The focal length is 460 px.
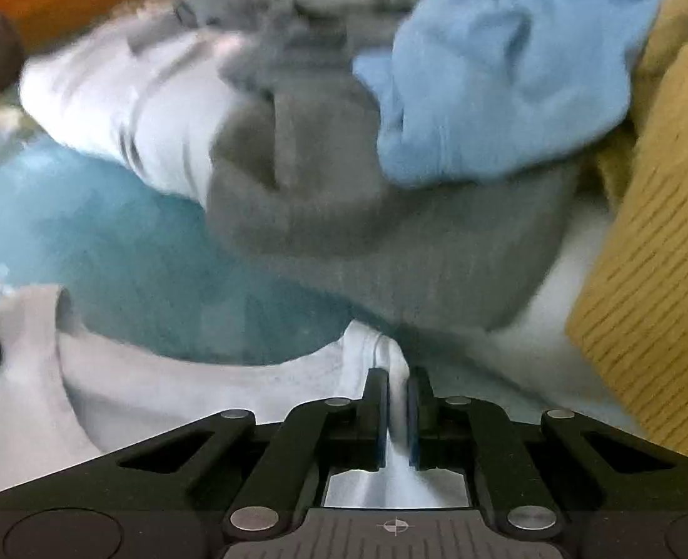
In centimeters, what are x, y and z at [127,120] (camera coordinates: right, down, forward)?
(-15.7, -11.2, 29.8)

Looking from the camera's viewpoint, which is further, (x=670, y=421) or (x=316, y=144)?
(x=316, y=144)

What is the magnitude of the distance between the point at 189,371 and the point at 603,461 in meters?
0.153

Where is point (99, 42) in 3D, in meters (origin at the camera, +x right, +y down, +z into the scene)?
(-0.263, -0.243, 0.397)

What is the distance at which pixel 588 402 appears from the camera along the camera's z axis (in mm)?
149

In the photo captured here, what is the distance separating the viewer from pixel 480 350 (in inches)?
6.80

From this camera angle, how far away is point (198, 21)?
1.215 ft

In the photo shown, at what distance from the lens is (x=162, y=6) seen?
449 mm

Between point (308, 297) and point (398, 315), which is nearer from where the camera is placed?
point (398, 315)

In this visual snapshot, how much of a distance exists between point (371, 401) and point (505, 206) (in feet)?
0.305

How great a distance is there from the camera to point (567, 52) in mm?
182

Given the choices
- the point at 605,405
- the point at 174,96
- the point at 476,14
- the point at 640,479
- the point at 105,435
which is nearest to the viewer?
the point at 640,479

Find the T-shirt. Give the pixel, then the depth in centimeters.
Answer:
(181, 382), 17.3 centimeters

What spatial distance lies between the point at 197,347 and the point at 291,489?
0.538 ft

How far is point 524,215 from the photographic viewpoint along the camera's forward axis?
157 mm

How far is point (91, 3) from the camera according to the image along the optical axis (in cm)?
81.0

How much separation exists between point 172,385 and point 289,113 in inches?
4.68

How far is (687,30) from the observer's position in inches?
5.44
